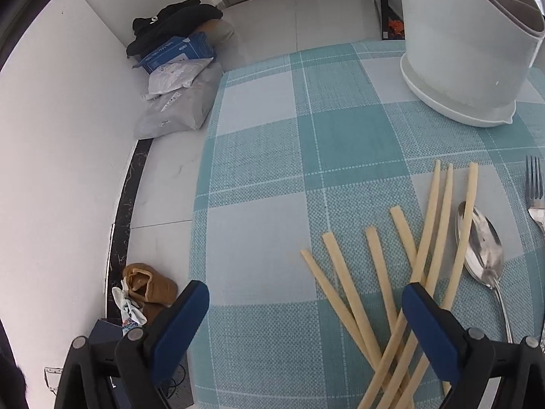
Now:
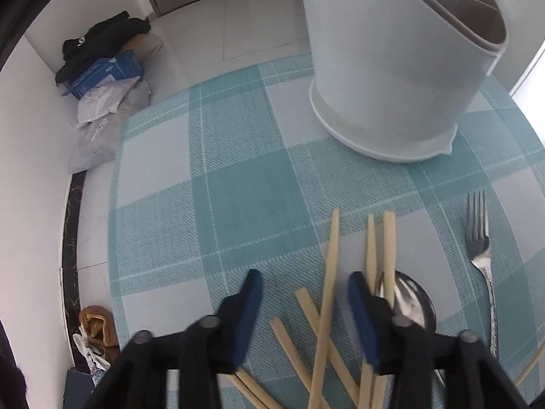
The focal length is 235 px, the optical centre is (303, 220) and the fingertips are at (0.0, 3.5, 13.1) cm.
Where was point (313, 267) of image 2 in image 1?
[404, 192]
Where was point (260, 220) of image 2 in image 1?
[360, 152]
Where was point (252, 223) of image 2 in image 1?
[353, 153]
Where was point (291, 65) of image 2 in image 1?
[380, 47]
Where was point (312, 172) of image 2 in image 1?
[403, 122]
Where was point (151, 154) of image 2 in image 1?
[254, 98]
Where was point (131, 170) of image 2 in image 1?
[233, 109]
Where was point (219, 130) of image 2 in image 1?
[321, 85]
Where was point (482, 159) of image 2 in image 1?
[536, 139]
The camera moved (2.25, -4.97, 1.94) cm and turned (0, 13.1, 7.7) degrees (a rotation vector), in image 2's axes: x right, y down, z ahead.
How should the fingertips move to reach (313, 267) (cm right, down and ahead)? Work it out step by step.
In image 1: (404, 192)
Lens distortion: small
Corrected for the turn = (404, 192) rotated by (0, -13.1, -7.7) degrees = (341, 185)
Parallax in y = 185 - 267 = -82 px
Pixels from centre = 185 - 220 = -35 px
Depth = (focal length × move down - pixels from centre × move ahead) / parallax = (235 × (-4.97) - (-35) × 1.94) / (-82) = (-1167.95 - (-67.9)) / (-82) = -1100.05 / (-82) = 13.4 cm
Right of the camera = (x - centre x) × depth / focal length = (313 - 303) × 13.4 / 235 = 0.6 cm
Down from the camera = (y - centre y) × depth / focal length = (267 - 220) × 13.4 / 235 = 2.7 cm
Offset = (right, down, depth) - fingertips = (0.6, 2.7, 13.4) - (0.0, 3.5, 13.1) = (0.6, -0.8, 0.3) cm
If I closed now, would that point be between the fingertips? maybe
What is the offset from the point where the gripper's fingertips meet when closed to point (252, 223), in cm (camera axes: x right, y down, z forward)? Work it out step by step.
In image 1: (353, 153)
Lens distortion: small
Corrected for the turn = (353, 153) rotated by (0, -13.1, -7.7) degrees = (289, 152)
Parallax in y = 152 - 223 = -71 px
Pixels from centre = 152 - 220 = -68 px
Depth = (focal length × move down - pixels from centre × move ahead) / parallax = (235 × (-4.97) - (-68) × 1.94) / (-71) = (-1167.95 - (-131.92)) / (-71) = -1036.03 / (-71) = 14.6 cm
Right of the camera = (x - centre x) × depth / focal length = (252 - 303) × 14.6 / 235 = -3.2 cm
Down from the camera = (y - centre y) × depth / focal length = (223 - 220) × 14.6 / 235 = 0.2 cm
Offset = (right, down, depth) - fingertips = (-3.2, 0.2, 14.6) - (0.0, 3.5, 13.1) = (-3.2, -3.3, 1.5) cm
If I closed now, would that point be between the fingertips? no
